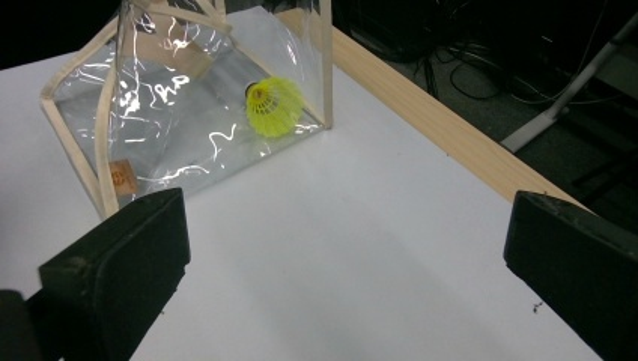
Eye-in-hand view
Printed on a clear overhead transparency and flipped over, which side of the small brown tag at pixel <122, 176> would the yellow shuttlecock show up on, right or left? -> left
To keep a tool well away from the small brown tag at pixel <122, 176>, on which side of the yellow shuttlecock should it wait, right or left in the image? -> right
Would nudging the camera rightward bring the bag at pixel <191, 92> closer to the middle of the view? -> no
